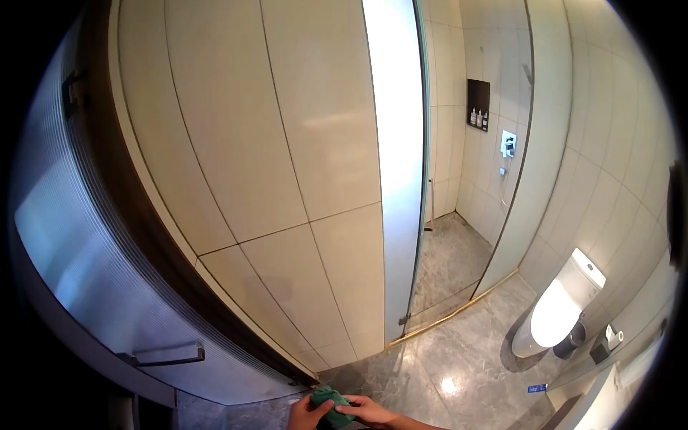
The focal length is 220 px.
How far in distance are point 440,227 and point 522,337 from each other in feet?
4.786

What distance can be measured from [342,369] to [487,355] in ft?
3.471

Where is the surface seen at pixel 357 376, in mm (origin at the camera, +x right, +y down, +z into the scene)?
(64, 1103, 1230)

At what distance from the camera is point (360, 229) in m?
0.628

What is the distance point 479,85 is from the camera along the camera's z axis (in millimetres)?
1428

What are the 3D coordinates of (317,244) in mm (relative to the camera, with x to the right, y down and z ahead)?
(-87, 78, 612)

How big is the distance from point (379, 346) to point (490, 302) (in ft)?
3.302

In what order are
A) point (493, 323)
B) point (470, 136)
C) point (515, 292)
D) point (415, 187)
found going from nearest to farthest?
point (415, 187) < point (493, 323) < point (515, 292) < point (470, 136)

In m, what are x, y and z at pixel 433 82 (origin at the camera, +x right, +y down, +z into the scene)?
(0.732, -1.154, 1.538)

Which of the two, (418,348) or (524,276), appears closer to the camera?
(418,348)

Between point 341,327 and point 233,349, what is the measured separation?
1.680ft

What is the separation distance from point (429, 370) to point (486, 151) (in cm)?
186.7

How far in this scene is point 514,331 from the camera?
3.846 ft

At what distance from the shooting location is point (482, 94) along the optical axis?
1441mm

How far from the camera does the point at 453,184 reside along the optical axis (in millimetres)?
2215

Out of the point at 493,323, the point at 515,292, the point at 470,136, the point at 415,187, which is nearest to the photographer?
the point at 415,187

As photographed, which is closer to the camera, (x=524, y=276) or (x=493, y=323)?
(x=493, y=323)

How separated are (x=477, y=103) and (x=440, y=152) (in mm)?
625

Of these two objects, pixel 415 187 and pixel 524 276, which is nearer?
pixel 415 187

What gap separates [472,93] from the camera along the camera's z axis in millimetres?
1557

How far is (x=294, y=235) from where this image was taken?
56.8cm

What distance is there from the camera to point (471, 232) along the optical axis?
211.7 cm

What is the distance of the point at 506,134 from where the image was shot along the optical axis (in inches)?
54.40
